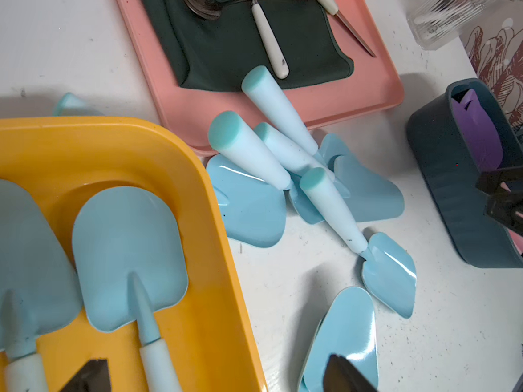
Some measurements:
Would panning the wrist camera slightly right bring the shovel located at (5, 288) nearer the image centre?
no
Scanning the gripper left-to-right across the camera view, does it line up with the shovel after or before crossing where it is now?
before
